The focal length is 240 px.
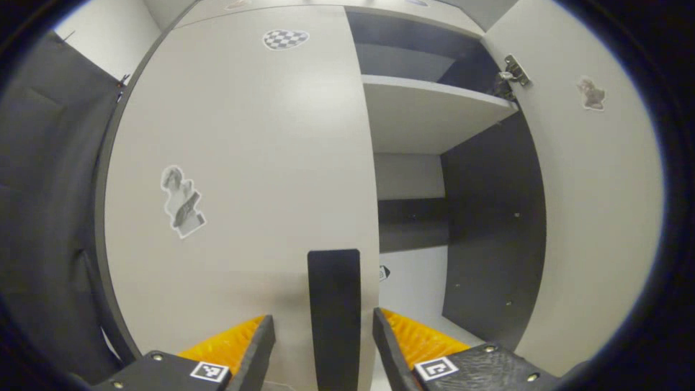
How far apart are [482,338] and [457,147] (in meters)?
0.431

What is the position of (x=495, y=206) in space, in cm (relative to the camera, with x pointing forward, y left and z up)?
(33.1, -25.1, -1.9)

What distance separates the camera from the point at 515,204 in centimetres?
28.3

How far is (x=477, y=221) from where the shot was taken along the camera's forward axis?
38.0 cm

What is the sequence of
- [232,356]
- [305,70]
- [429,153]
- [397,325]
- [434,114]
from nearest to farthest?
[232,356]
[397,325]
[305,70]
[434,114]
[429,153]

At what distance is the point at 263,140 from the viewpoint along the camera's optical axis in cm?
17.8

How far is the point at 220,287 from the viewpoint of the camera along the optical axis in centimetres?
15.1

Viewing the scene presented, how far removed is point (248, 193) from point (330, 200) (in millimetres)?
65

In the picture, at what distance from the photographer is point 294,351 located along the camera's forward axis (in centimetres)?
15.0

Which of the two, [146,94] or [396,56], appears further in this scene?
[396,56]

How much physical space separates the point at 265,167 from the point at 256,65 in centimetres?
13.4

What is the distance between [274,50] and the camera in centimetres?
19.9

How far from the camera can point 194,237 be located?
6.08 inches

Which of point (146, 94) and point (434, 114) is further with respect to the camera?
point (434, 114)

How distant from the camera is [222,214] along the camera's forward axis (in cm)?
16.2

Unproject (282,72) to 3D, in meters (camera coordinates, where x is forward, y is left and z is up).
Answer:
(0.194, 0.060, 0.141)

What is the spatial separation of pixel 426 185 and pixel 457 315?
0.331 meters

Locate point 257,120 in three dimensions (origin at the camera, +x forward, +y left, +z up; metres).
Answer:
(0.181, 0.077, 0.076)

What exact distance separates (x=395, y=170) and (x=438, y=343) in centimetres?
42.0

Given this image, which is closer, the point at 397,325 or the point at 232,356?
the point at 232,356

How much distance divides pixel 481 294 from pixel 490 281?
4.0cm

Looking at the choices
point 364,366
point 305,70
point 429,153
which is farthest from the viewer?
point 429,153

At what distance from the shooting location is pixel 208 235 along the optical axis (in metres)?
0.157
